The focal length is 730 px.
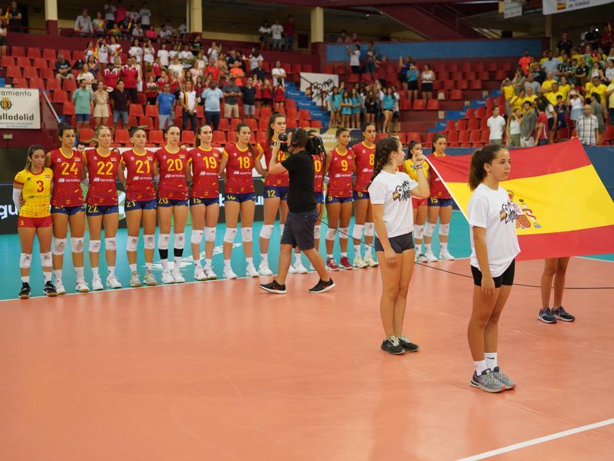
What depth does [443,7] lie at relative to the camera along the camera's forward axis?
113 feet

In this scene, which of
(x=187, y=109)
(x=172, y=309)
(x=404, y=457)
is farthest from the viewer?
(x=187, y=109)

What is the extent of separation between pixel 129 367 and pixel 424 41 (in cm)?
2806

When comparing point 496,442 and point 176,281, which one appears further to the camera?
point 176,281

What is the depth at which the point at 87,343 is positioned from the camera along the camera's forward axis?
7.32 m

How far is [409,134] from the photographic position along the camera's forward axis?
27458 millimetres

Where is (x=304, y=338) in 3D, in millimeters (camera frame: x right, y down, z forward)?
(-24, 1099, 7448)

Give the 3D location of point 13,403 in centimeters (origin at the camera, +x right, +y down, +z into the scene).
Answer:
(-222, 131, 557)

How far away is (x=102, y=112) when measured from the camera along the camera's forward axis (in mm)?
21329

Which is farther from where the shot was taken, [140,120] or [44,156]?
[140,120]

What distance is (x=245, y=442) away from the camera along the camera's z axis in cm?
476

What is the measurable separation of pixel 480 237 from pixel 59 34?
2571 centimetres

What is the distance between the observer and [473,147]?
24.2 meters

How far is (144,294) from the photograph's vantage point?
982 centimetres

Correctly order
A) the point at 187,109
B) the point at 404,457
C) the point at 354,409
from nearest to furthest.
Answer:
1. the point at 404,457
2. the point at 354,409
3. the point at 187,109

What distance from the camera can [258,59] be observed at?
92.7ft

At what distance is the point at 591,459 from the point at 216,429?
2.44 metres

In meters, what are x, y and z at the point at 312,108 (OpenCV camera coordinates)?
(0.24, -5.00, 30.05)

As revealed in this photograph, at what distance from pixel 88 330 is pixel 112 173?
9.76 feet

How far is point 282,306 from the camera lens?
29.6 feet

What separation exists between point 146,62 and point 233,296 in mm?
17117

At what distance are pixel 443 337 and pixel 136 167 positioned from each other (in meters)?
5.07
